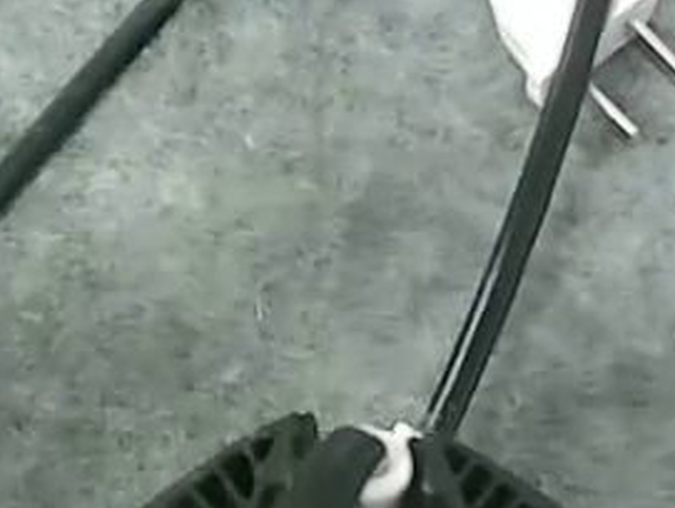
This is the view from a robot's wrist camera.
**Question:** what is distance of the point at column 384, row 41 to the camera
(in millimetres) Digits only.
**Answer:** 180

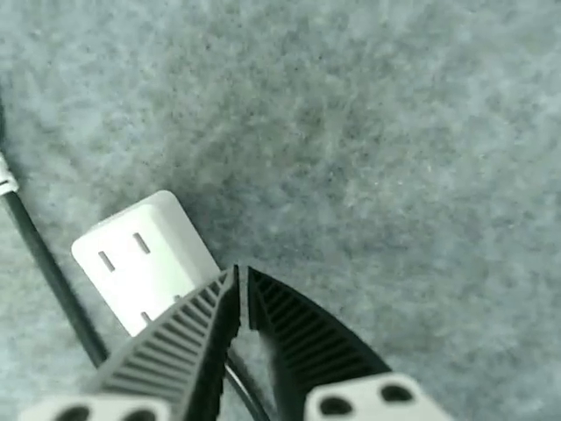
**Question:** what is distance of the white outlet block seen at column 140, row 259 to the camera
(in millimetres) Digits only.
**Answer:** 116

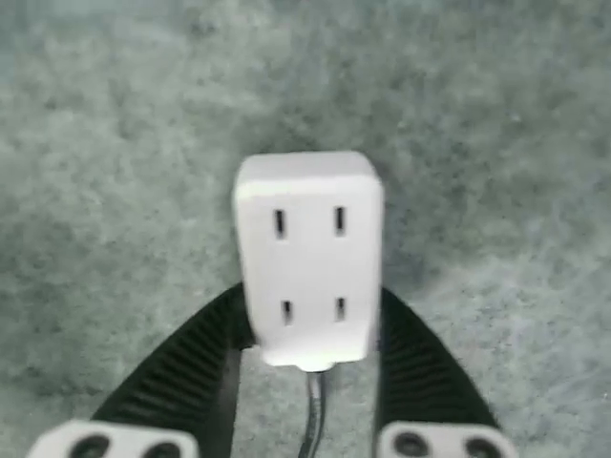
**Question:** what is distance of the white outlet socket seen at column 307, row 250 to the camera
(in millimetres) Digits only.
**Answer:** 93

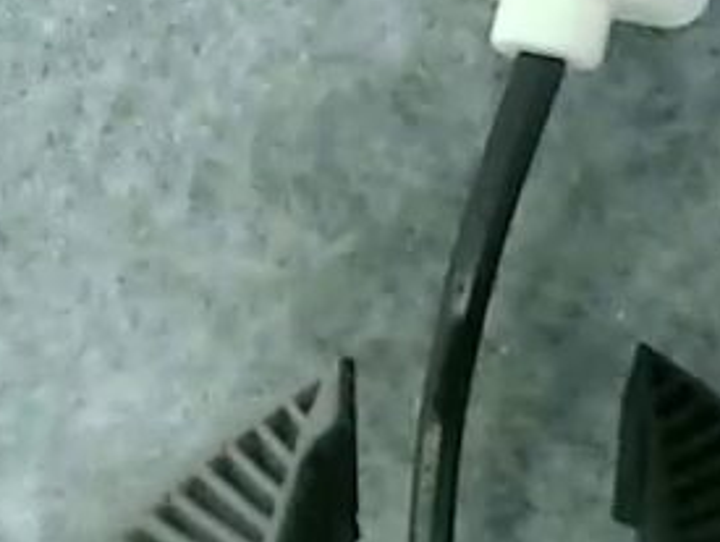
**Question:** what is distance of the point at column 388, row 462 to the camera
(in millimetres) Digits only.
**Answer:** 143

